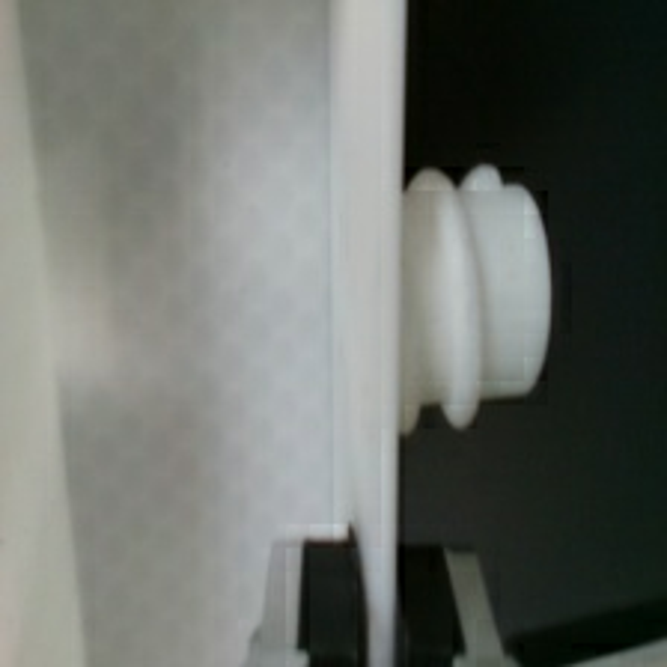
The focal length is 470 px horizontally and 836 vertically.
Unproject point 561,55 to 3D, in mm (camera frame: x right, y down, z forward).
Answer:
(52, -36, 110)

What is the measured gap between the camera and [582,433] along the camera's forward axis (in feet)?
0.412

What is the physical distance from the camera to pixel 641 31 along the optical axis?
11.2 cm

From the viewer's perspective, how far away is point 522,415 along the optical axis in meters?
0.122

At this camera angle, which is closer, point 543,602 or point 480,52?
point 480,52

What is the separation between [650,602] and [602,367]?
1.87 inches

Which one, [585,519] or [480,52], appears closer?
[480,52]

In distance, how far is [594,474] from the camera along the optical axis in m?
0.128

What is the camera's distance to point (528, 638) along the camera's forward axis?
0.436 feet

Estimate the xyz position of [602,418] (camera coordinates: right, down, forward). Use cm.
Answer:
(7.1, 1.4, 12.6)

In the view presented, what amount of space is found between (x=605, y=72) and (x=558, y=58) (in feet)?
0.041

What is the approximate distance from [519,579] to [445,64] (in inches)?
3.14

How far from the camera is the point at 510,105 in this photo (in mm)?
109

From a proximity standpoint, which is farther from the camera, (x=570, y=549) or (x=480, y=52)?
(x=570, y=549)

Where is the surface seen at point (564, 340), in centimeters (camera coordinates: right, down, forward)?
(5.8, 0.2, 12.1)

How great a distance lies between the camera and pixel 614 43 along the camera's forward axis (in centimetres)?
11.1

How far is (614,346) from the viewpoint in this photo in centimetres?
12.3

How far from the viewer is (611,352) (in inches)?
4.86

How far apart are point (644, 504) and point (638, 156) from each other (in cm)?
5.5

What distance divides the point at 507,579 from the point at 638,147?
7.0 centimetres
